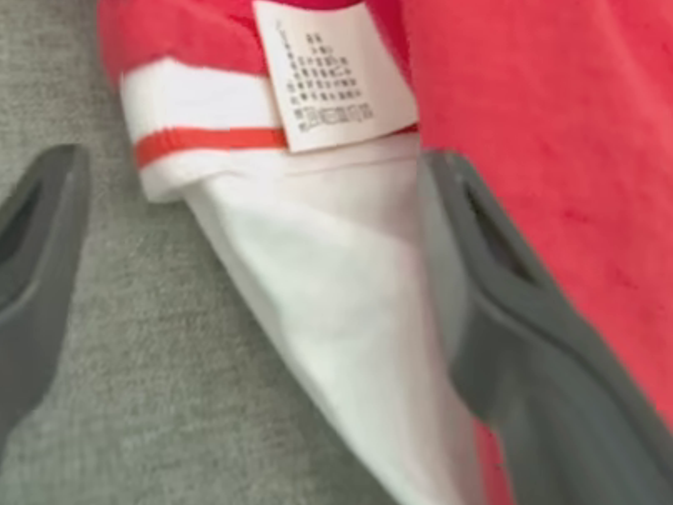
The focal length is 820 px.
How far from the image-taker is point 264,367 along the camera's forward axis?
0.434 ft

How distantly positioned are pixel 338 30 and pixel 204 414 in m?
0.07

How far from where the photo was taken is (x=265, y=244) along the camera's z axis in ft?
0.39

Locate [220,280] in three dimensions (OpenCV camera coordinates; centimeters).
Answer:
(-1.9, 0.4, 13.2)

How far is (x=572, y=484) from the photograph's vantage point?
7.3 centimetres

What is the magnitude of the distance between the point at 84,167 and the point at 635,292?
0.295 ft

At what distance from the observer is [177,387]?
124mm

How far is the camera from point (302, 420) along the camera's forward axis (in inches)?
5.25

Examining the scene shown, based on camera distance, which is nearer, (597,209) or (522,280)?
(522,280)

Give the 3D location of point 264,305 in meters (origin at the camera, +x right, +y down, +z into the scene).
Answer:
(-0.011, 0.008, 0.124)

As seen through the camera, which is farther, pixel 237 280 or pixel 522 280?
pixel 237 280

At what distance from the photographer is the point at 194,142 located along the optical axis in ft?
0.38

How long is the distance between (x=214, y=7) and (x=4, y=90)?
0.04 metres

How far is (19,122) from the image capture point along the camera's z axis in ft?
0.40

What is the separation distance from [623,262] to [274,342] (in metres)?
0.06

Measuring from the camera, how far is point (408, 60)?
0.463 feet

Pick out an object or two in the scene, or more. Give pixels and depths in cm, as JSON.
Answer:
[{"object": "white sleeve", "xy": [332, 289], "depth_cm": 12.2}, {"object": "care label", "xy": [332, 72], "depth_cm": 13.3}]

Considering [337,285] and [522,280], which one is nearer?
[522,280]
